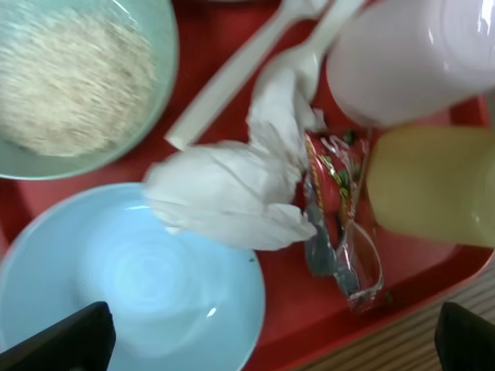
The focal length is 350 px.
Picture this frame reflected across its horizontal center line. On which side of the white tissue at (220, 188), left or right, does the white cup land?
right
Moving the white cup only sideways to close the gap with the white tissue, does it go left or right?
left
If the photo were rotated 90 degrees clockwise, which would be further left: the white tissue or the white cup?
the white tissue
